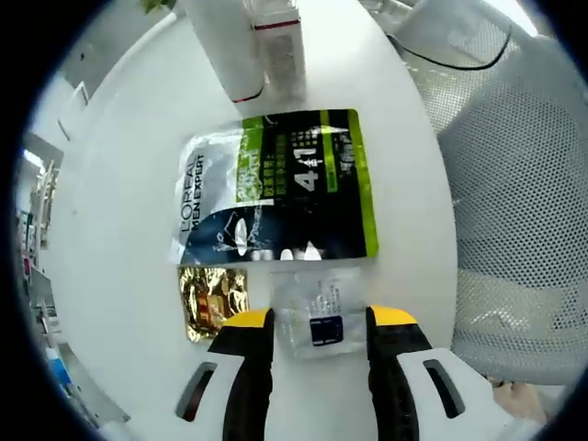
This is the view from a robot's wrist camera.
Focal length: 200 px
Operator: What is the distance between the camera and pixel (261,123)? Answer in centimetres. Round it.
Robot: 14cm
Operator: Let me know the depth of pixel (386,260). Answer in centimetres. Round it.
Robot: 13cm
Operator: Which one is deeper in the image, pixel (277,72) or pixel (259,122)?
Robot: pixel (259,122)
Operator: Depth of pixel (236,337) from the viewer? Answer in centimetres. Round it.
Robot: 7cm
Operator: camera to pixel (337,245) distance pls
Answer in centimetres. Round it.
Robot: 13cm
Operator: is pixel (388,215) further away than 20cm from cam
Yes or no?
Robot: no
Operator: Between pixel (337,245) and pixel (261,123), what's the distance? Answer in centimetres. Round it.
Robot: 11cm
